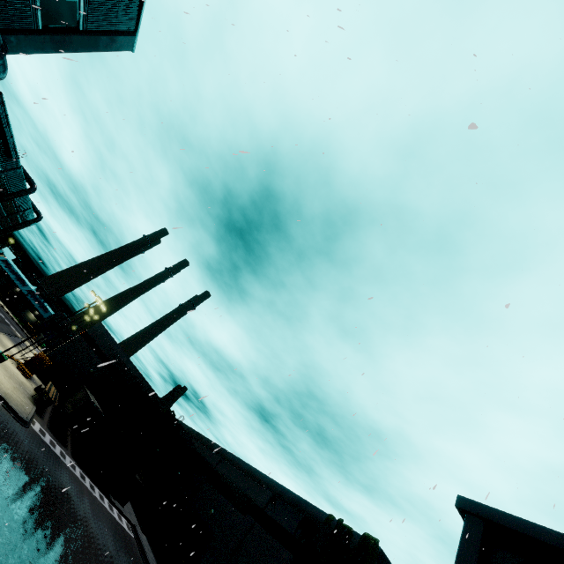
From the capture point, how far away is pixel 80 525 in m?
18.0

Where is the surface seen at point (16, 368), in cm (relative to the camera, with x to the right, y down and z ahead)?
(-3168, 1035, 3362)

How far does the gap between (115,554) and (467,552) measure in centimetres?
2260

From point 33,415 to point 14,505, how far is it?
1766cm

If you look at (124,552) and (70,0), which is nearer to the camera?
(70,0)

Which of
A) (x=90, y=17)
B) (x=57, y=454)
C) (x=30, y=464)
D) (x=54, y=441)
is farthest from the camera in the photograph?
(x=54, y=441)

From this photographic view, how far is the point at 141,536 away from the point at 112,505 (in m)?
4.21

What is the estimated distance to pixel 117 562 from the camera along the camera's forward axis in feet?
62.1

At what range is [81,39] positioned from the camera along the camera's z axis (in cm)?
1240

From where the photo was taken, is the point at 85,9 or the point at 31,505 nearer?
the point at 85,9

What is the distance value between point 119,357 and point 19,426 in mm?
29100

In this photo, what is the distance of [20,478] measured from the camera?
1550 centimetres

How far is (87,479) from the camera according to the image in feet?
89.2

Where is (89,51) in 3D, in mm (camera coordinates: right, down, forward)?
(-8973, -10738, 13141)

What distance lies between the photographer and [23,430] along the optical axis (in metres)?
21.4

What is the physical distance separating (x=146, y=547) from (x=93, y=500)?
7.66m

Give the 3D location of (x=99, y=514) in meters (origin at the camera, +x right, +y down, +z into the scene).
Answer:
(-14.78, 18.77, 22.80)

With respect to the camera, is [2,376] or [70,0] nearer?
[70,0]

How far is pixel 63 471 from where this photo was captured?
74.4 feet

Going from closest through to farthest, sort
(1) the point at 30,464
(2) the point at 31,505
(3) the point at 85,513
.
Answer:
(2) the point at 31,505, (1) the point at 30,464, (3) the point at 85,513

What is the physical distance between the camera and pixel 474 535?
1616 centimetres

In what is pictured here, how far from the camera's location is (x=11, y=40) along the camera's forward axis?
10.9m

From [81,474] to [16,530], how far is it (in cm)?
1834
